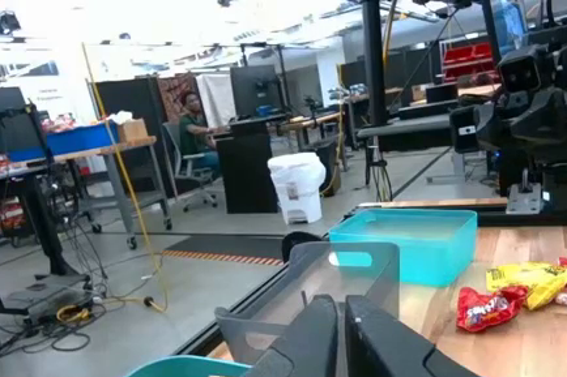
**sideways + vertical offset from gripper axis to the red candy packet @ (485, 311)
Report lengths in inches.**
The gripper should go 7.0in to the right and 6.4in down.

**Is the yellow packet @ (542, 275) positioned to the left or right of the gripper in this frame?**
Hmm, right.

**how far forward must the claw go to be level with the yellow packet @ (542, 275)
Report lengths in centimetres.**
33.4cm along the approach axis.

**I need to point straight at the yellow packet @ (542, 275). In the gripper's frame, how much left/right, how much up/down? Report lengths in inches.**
To center the yellow packet @ (542, 275) on the tool axis, the gripper moves 10.2in to the right and 5.7in down.

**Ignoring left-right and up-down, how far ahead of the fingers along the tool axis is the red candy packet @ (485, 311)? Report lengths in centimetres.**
That'd be 28.5cm.

